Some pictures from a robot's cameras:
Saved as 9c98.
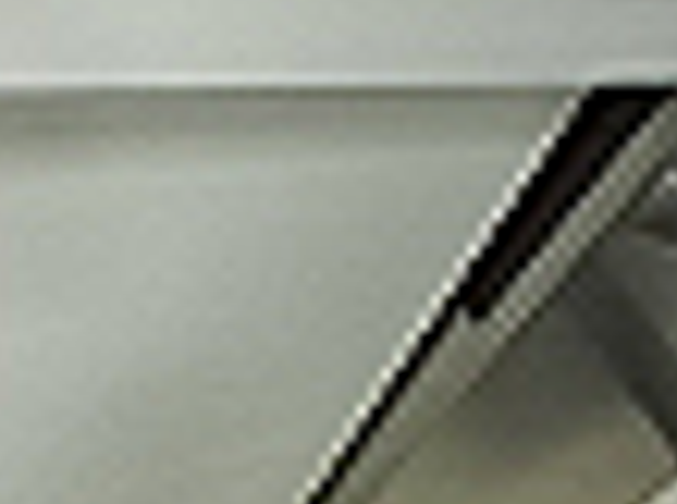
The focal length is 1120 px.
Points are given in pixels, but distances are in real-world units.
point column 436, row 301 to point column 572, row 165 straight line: 0.09 m.
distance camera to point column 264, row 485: 0.56 m.
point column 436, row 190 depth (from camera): 0.43 m.
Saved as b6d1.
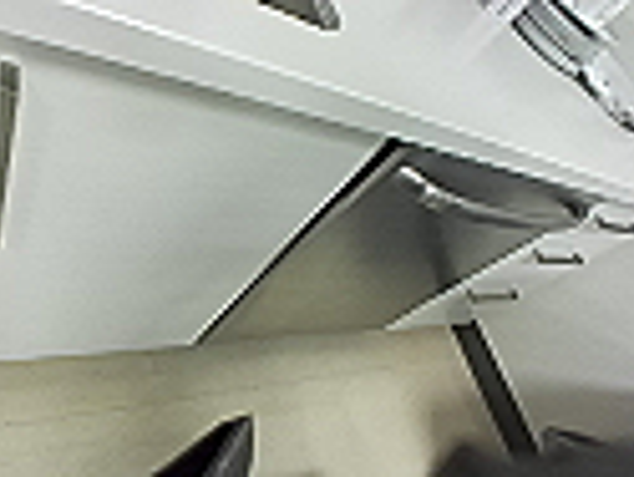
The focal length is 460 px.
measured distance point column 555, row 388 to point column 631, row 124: 0.84 m.
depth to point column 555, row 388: 1.50 m.
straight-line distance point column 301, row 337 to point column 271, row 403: 0.23 m.
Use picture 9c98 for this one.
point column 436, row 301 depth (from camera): 0.50 m.
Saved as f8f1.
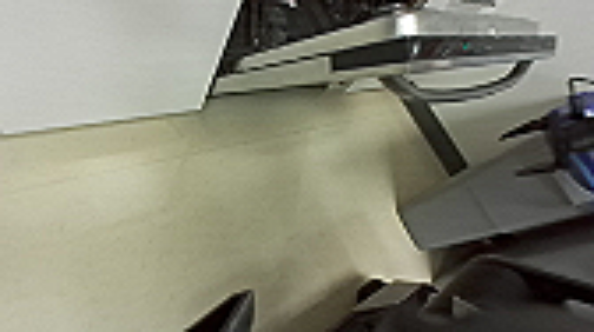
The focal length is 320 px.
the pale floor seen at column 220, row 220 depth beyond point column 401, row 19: 0.55 m.
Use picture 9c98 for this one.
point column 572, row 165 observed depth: 0.46 m.
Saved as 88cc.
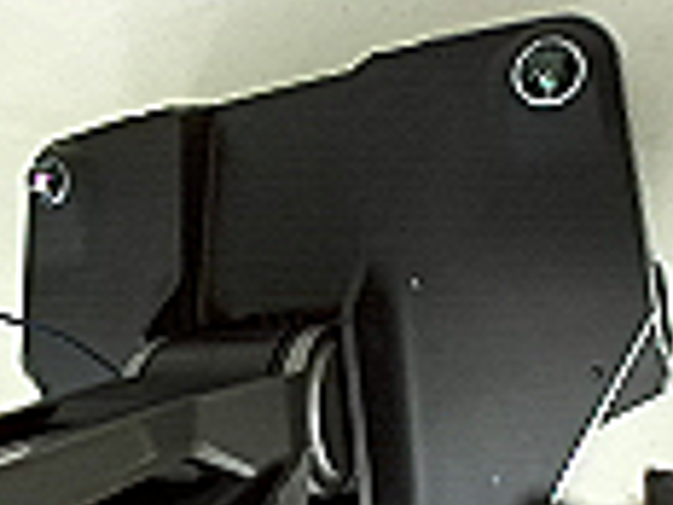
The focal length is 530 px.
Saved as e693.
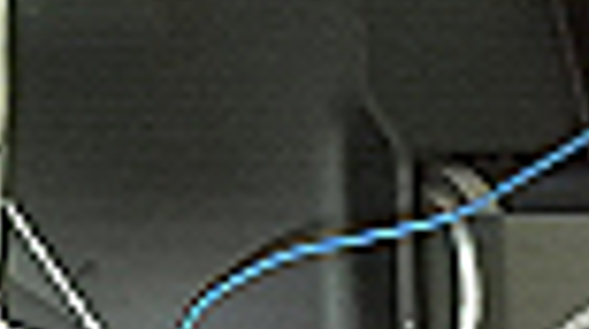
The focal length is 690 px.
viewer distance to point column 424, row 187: 0.39 m.
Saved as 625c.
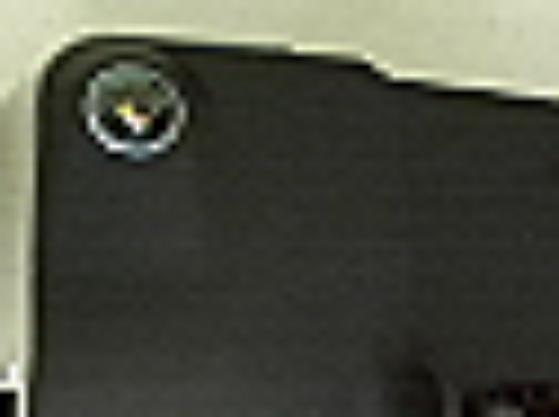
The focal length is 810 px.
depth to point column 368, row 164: 0.53 m.
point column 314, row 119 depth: 0.53 m.
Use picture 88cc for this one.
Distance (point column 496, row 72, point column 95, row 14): 0.82 m.
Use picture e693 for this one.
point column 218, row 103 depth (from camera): 0.43 m.
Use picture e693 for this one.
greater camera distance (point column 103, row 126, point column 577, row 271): Point column 103, row 126.
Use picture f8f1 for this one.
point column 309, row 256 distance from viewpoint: 1.05 m.
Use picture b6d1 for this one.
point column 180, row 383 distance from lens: 1.11 m.
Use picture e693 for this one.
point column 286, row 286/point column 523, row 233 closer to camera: Point column 523, row 233.
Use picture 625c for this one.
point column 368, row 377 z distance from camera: 0.48 m.
